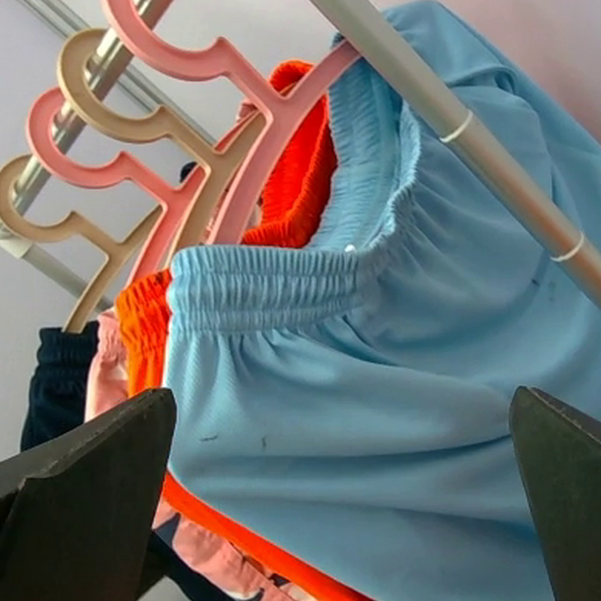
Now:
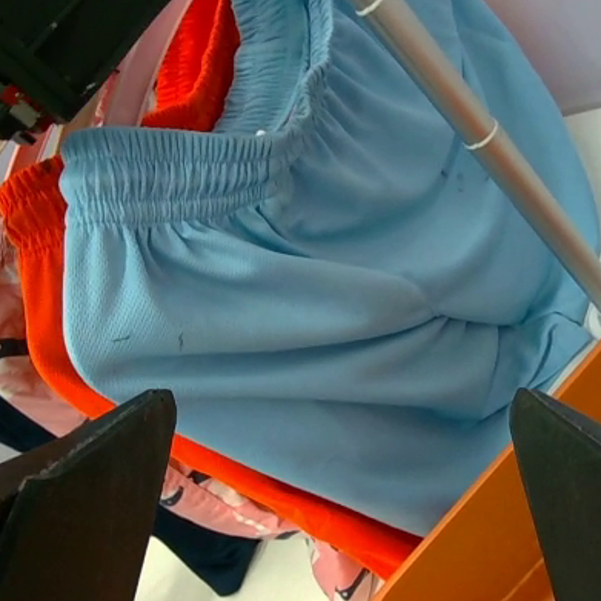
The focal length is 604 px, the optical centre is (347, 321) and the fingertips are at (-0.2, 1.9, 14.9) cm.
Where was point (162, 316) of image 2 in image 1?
[247, 418]
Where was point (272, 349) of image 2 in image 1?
[353, 455]
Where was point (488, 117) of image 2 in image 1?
[573, 230]
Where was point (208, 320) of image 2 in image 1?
[291, 423]
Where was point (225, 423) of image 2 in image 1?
[304, 527]
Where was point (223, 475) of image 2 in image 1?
[301, 580]
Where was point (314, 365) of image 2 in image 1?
[395, 472]
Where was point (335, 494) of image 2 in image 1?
out of view
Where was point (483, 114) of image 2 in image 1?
[568, 227]
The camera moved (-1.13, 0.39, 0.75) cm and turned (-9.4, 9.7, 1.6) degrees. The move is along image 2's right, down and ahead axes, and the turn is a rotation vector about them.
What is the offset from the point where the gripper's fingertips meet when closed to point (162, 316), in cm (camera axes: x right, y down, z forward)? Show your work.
In image 1: (247, 418)
Lens distortion: small, but the shift is too small to rely on once the turn is undone
Depth by eye ~ 27.5 cm
Right of the camera = (x - centre x) * depth / focal length = (162 - 347) * 27.5 / 604 = -8.4 cm
Down from the camera = (y - centre y) * depth / focal length = (316 - 321) * 27.5 / 604 = -0.2 cm
Offset = (right, down, depth) - fingertips = (-8.4, -0.2, 27.5) - (-0.2, 1.9, 14.9) = (-8.2, -2.1, 12.6) cm
Between the fingers? no
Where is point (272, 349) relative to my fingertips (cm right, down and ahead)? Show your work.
In image 1: (353, 455)
Lens distortion: small
With the camera's turn undone = (353, 455) rotated by (9.4, -9.7, -1.6) degrees = (253, 356)
Parallax in x = 253 - 272 = -19 px
Pixels from centre = 253 - 347 = -94 px
Depth = (focal length * move right - pixels from centre * move ahead) / parallax = (604 * (-1.13) - (-94) * 0.75) / (-19) = (-682.52 - (-70.5)) / (-19) = -612.02 / (-19) = 32.2 cm
Right of the camera = (x - centre x) * depth / focal length = (272 - 347) * 32.2 / 604 = -4.0 cm
Down from the camera = (y - centre y) * depth / focal length = (349 - 321) * 32.2 / 604 = 1.5 cm
Offset = (right, down, depth) - fingertips = (-4.0, 1.5, 32.2) - (-0.2, 1.9, 14.9) = (-3.8, -0.4, 17.3) cm
Between the fingers? no
